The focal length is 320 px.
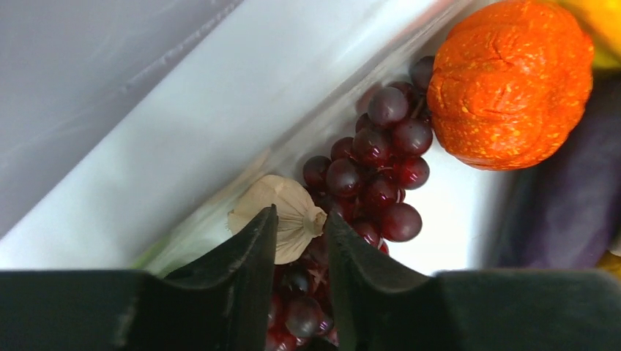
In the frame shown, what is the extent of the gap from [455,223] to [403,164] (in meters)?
0.071

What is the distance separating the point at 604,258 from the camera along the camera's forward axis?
176 mm

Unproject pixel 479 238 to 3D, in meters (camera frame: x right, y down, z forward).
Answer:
(0.115, 0.040, 0.207)

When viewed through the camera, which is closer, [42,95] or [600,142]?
[600,142]

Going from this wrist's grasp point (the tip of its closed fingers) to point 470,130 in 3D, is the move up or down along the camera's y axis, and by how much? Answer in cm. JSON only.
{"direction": "up", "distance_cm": 4.0}

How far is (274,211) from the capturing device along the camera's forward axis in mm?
142

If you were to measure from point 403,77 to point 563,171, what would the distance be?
3.76 inches

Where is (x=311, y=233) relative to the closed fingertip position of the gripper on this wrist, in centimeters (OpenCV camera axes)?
(0.5, 0.8, 0.4)

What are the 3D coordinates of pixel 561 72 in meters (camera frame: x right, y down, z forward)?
(0.108, -0.045, 0.132)

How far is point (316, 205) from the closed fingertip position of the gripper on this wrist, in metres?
0.024

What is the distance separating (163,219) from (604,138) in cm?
19.7

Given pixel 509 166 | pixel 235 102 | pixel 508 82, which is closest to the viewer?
pixel 235 102

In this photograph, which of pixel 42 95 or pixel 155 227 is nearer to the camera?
pixel 155 227

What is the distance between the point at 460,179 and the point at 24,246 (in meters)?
0.209

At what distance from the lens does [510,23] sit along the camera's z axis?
12.7 centimetres

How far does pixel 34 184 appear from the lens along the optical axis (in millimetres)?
220

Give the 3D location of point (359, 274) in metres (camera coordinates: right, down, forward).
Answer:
(0.013, 0.023, 0.074)

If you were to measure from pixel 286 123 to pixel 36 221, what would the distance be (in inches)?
2.29

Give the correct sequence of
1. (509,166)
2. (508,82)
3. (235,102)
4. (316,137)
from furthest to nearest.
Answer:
(316,137) > (509,166) > (508,82) > (235,102)

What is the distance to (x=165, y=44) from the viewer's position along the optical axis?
0.655 ft

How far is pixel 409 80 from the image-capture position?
0.598 feet

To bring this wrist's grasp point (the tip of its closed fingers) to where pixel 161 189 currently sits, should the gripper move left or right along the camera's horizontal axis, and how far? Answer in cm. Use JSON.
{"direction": "left", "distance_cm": 2.8}

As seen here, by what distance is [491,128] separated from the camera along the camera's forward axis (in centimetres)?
13.5

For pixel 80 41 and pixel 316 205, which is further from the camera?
pixel 80 41

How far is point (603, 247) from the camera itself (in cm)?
16.2

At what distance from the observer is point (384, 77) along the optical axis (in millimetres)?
182

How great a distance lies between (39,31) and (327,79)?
9.38 inches
